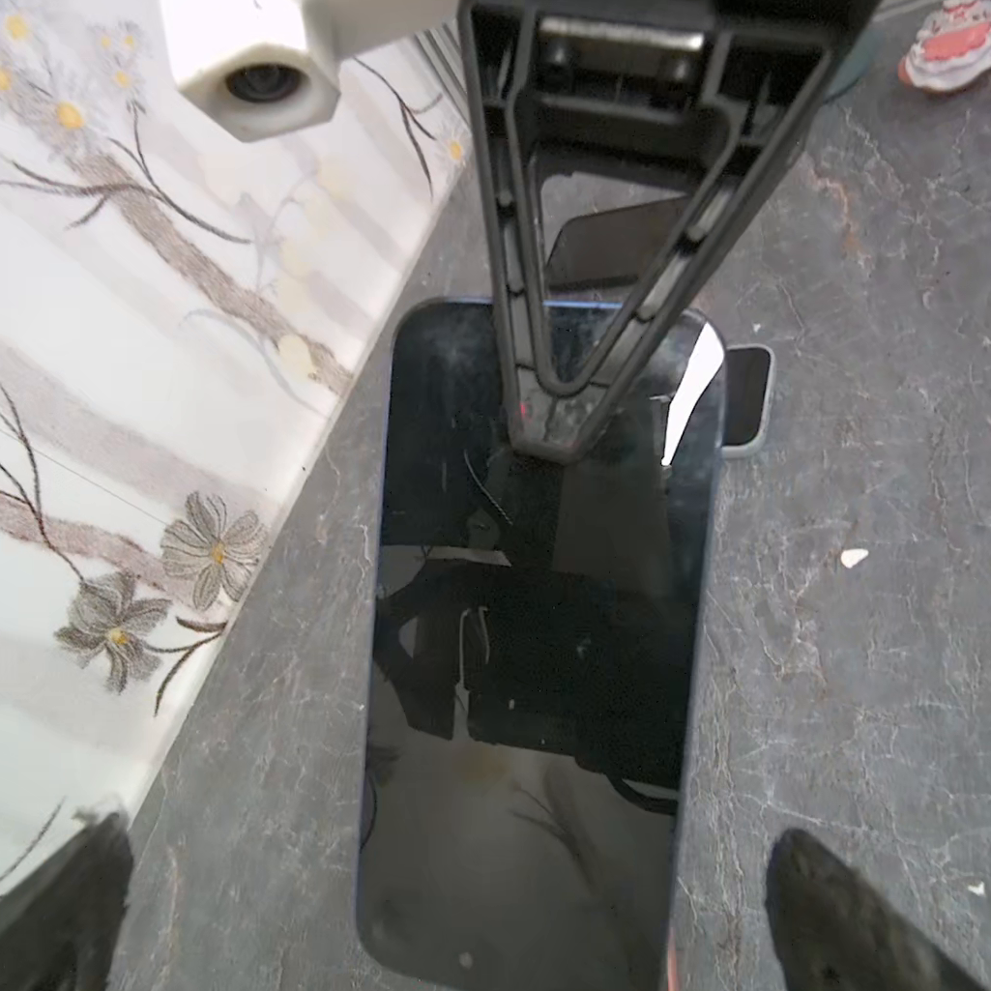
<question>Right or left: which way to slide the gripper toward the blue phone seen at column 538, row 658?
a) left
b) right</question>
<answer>b) right</answer>
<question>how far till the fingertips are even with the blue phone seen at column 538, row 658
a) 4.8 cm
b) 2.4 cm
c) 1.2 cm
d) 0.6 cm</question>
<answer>a) 4.8 cm</answer>
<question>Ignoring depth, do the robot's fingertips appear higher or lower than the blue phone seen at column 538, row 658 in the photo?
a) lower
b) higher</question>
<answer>a) lower</answer>
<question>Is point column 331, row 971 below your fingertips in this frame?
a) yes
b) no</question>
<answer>a) yes</answer>
